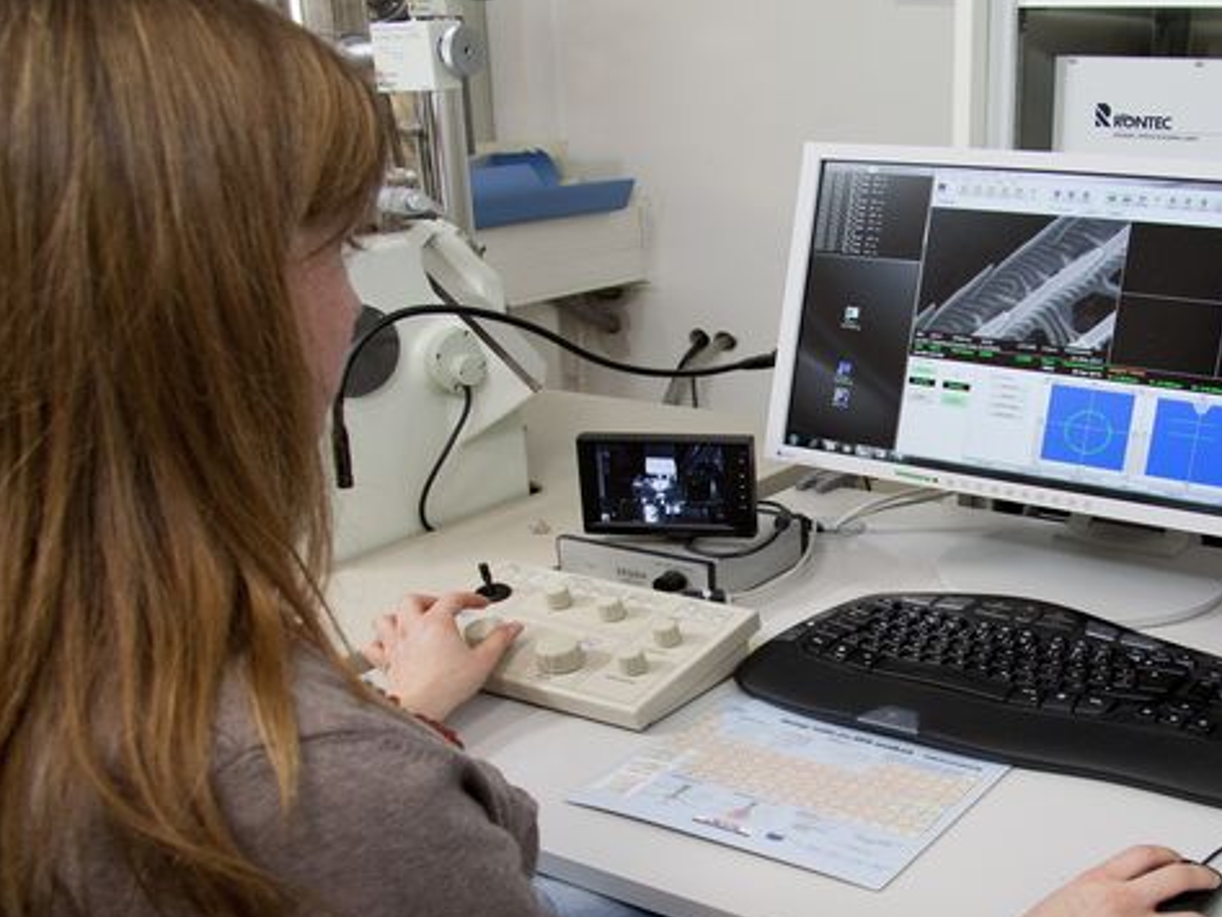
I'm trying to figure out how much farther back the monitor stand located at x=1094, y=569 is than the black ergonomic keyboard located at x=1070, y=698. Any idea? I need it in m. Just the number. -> 0.32
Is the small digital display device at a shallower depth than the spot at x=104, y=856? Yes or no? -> No.
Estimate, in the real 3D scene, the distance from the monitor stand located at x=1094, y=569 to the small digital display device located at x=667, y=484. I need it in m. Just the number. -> 0.38
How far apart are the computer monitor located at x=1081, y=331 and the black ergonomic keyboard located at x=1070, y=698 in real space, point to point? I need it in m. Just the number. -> 0.35
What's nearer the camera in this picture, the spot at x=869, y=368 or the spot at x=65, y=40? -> spot at x=65, y=40
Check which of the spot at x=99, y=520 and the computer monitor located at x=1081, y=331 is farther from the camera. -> computer monitor located at x=1081, y=331
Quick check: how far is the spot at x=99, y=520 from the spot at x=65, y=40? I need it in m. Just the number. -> 0.25
